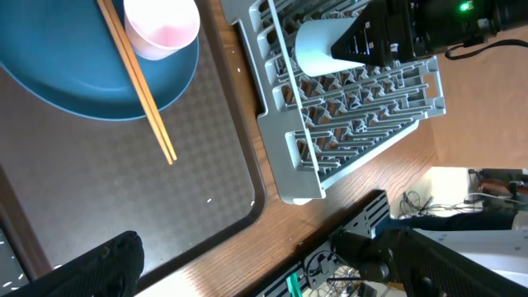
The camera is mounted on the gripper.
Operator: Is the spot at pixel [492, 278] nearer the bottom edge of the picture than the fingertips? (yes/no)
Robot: Yes.
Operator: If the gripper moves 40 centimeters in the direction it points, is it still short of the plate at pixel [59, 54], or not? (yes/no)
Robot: No
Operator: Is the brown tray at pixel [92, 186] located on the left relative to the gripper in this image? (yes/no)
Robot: Yes
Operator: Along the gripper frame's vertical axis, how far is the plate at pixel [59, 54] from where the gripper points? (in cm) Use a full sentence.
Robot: The up/down move of the end effector in its own frame that lines it up with the plate at pixel [59, 54] is 3.7 centimeters up.
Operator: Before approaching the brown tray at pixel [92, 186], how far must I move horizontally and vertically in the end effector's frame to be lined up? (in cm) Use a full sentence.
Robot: To center the brown tray at pixel [92, 186] on the tool axis, the gripper moves 20.4 centimeters to the left and 10.6 centimeters down.
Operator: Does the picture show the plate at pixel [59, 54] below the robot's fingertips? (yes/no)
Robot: No.
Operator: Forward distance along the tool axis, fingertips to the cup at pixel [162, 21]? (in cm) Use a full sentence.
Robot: The remaining forward travel before the fingers are even with the cup at pixel [162, 21] is 25.5 centimeters.
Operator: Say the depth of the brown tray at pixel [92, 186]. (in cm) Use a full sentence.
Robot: In this image, the depth of the brown tray at pixel [92, 186] is roughly 31.3 centimeters.
